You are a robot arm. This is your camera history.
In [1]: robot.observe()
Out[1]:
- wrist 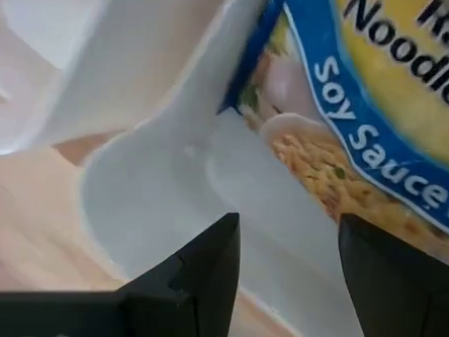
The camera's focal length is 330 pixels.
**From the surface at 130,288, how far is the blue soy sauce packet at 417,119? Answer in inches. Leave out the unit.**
3.1

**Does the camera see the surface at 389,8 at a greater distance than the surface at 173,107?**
No

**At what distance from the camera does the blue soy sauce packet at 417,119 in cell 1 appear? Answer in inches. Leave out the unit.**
3.2

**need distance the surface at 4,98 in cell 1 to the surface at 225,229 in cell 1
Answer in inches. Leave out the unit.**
8.1

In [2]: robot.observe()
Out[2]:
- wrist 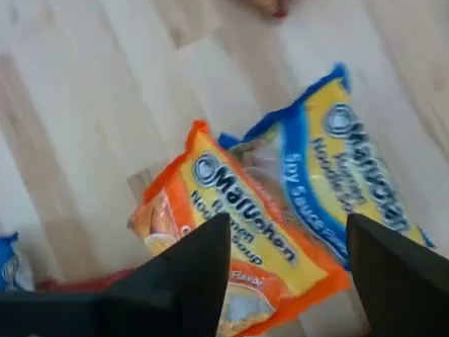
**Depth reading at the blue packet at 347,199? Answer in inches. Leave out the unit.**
7.9

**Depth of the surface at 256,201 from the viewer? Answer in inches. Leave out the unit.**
8.1

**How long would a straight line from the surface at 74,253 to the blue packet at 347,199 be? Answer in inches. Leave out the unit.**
9.4

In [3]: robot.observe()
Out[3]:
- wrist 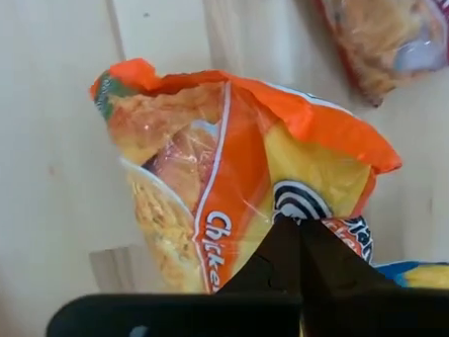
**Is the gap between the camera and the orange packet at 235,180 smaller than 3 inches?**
No

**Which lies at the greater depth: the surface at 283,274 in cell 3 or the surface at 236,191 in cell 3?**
surface at 236,191 in cell 3

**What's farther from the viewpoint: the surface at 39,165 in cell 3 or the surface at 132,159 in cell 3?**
surface at 39,165 in cell 3

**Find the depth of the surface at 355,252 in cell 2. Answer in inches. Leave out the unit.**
3.6

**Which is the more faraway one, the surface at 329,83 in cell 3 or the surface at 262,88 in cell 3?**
surface at 329,83 in cell 3

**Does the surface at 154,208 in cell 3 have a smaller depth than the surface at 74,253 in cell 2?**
Yes

